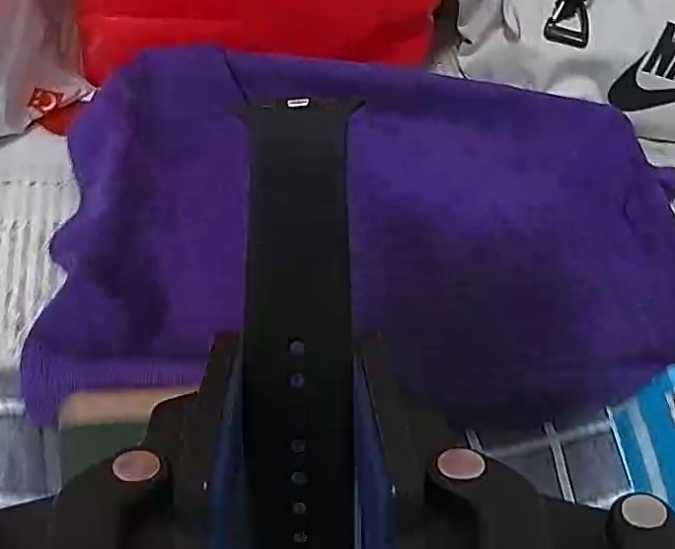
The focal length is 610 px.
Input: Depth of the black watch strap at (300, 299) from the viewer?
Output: 118 millimetres
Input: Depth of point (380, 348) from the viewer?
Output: 118 millimetres
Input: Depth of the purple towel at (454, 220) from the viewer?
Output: 343 millimetres
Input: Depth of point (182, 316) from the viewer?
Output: 269 millimetres
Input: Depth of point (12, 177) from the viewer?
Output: 297 millimetres
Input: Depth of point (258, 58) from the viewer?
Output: 339 millimetres
